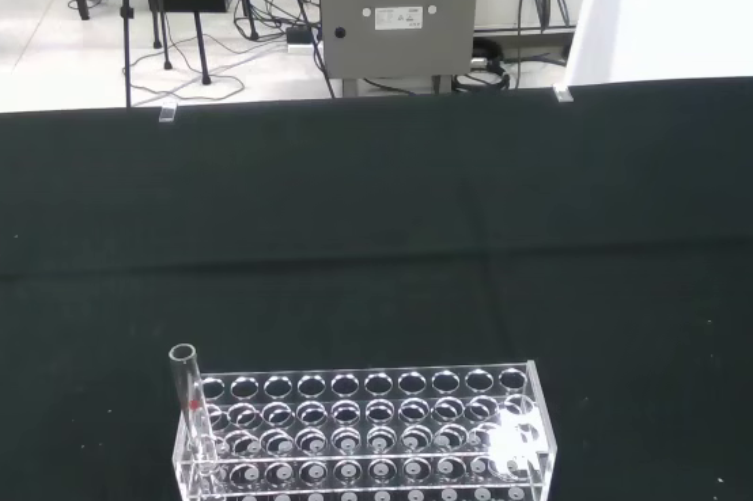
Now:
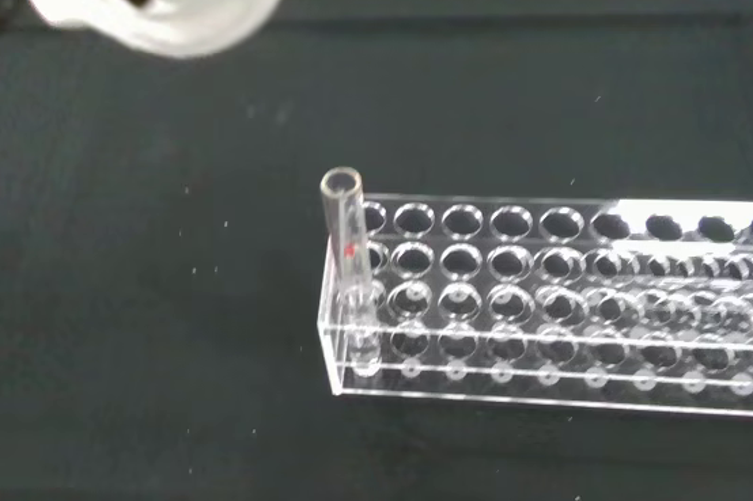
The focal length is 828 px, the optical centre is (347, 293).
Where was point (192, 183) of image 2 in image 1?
[82, 386]
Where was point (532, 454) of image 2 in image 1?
out of view
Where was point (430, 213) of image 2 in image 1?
[256, 384]
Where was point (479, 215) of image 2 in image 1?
[289, 382]
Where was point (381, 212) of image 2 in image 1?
[222, 384]
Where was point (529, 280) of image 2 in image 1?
[326, 425]
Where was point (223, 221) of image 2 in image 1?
[106, 411]
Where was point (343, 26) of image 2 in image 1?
[202, 269]
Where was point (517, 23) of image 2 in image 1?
[329, 262]
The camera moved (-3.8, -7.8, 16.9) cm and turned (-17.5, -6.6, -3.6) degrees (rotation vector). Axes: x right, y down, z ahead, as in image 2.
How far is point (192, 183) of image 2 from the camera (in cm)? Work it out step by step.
Same point in image 1: (82, 386)
Lens distortion: small
With the camera's turn undone = (82, 386) rotated by (17.5, 6.6, 3.6) degrees = (184, 118)
Parallax in y = 118 - 183 = -65 px
Pixels from centre = 118 - 293 = -175 px
Depth = (focal length * move down - pixels from centre * move ahead) / parallax = (828 * (-7.8) - (-175) * 16.9) / (-65) = (-6458.4 - (-2957.5)) / (-65) = -3500.9 / (-65) = 53.9 cm
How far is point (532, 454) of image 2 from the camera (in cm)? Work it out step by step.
Same point in image 1: out of view, so can't triangulate
Estimated depth ≈ 41.6 cm
